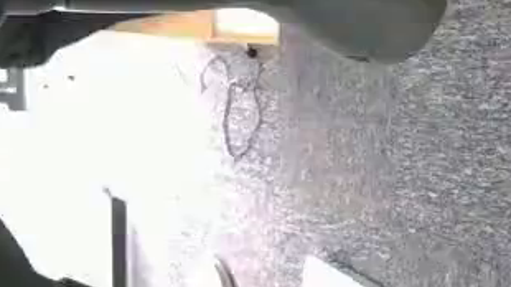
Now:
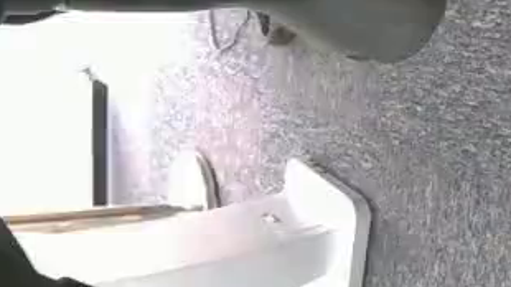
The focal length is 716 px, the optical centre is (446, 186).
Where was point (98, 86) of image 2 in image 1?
[116, 202]
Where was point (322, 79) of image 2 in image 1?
[335, 176]
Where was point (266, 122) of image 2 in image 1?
[282, 224]
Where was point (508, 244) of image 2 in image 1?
out of view
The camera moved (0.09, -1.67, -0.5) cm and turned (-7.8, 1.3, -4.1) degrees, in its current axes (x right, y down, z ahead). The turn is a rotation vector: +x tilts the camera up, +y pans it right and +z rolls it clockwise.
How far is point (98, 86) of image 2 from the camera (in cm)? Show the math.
Same point in image 1: (116, 202)
Lens distortion: small
Without the rotation = (116, 202) rotated by (7.8, -1.3, 4.1) degrees = (96, 79)
Shift in y = 79 - 86 = -7 px, too small to triangulate
Estimated depth: about 263.7 cm
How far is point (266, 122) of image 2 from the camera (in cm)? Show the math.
Same point in image 1: (282, 224)
Lens distortion: small
Without the rotation = (282, 224) rotated by (7.8, -1.3, 4.1) degrees = (265, 114)
Shift in y = 114 - 122 = -8 px, too small to triangulate
Estimated depth: about 139.9 cm
